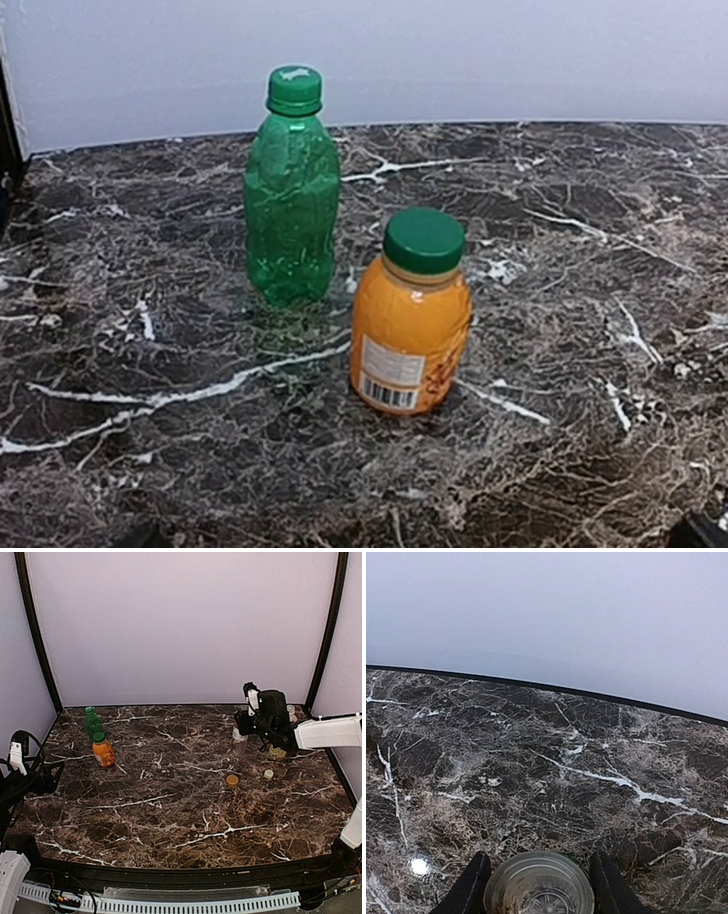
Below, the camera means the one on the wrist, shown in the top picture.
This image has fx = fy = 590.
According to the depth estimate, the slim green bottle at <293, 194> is 33.4 cm from the camera.
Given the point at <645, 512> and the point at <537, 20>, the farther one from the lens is the point at <537, 20>.
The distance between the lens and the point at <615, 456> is 32.6 cm.
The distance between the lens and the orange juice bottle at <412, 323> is 29.2 cm.
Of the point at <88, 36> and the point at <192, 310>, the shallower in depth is the point at <192, 310>.
